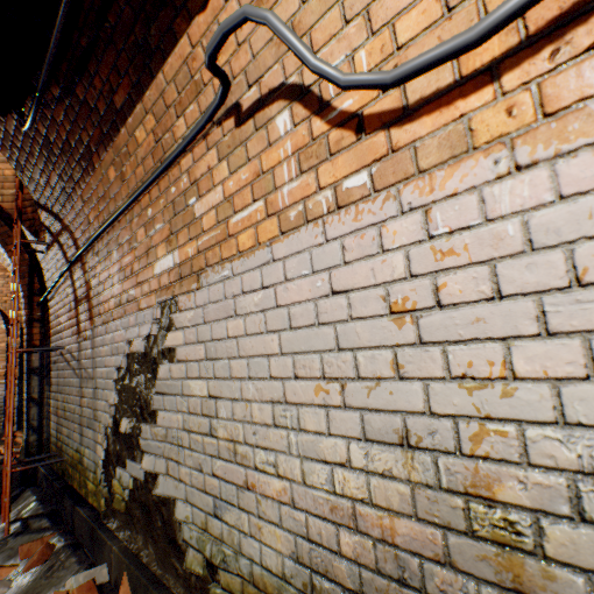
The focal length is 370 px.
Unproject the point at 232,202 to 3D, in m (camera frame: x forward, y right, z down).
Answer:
(1.74, -0.29, -0.44)

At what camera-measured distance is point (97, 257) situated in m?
3.49

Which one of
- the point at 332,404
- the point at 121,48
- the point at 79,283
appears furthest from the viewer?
the point at 79,283

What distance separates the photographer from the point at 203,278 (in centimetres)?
198

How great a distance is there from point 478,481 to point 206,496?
57.8 inches

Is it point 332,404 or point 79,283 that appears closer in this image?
point 332,404

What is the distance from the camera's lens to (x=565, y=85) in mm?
722

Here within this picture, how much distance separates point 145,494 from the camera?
2.56 m

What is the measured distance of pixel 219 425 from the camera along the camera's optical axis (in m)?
1.84

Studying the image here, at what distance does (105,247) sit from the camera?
3.28m

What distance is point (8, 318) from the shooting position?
10.4 m

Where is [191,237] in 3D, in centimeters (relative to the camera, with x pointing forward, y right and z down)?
(206, -56, -33)

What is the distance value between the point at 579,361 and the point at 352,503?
802 millimetres

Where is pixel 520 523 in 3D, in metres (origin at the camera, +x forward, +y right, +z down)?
(0.80, 0.50, 0.50)

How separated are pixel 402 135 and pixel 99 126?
100 inches

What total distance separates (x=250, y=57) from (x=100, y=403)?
312 cm

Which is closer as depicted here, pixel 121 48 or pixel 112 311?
pixel 121 48

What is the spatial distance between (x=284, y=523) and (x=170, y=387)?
113 centimetres

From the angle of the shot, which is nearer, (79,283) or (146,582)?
(146,582)

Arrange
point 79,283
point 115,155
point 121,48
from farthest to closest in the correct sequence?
point 79,283
point 115,155
point 121,48

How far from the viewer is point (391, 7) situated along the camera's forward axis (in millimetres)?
1027

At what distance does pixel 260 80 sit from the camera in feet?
4.95

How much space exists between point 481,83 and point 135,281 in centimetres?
251
